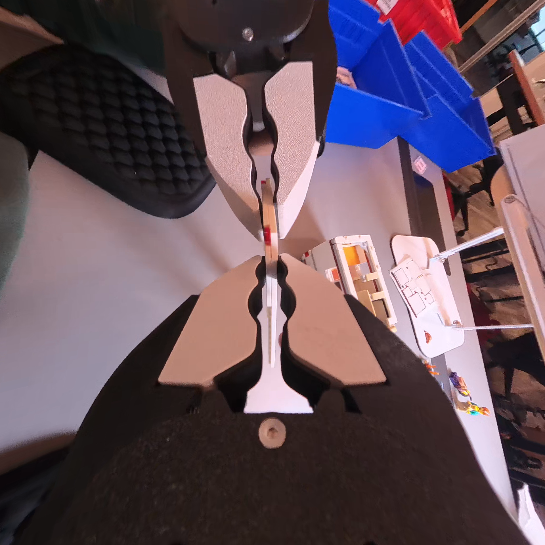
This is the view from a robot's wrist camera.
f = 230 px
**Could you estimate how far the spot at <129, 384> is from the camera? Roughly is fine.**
6 cm

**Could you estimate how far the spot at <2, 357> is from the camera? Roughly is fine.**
16 cm

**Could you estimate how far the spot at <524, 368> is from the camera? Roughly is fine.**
155 cm

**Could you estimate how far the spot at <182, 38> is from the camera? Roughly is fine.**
12 cm

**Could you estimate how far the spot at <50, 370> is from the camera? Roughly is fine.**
17 cm

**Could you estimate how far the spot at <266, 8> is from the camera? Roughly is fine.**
12 cm

